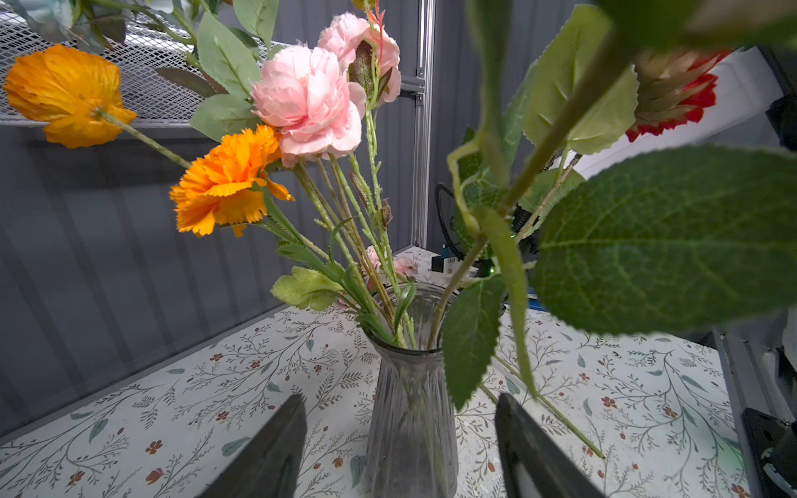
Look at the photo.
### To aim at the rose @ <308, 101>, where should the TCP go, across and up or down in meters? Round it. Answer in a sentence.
It needs 0.05 meters left and 0.09 meters up.

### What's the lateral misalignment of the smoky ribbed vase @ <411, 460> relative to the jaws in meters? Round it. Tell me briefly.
Estimate: 0.01 meters right.

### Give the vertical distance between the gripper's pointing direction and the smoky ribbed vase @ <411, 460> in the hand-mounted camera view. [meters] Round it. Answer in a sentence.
Moving 0.19 meters down aligns it.

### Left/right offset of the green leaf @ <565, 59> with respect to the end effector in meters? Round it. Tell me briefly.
From here, 0.11 meters right.

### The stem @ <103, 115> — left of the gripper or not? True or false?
True.

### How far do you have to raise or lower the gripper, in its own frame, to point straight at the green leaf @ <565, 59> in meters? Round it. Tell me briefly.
Target offset 0.11 meters up.

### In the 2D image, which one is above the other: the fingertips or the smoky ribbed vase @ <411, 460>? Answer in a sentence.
The fingertips appear above the smoky ribbed vase @ <411, 460> in the 2D image.

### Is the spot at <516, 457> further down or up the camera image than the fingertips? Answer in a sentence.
The spot at <516, 457> is further down in the camera image.

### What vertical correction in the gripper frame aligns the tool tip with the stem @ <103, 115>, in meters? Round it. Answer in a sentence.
Go 0.08 meters up.

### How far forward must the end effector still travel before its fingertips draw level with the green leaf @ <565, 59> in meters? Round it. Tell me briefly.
Close to 0.15 meters.

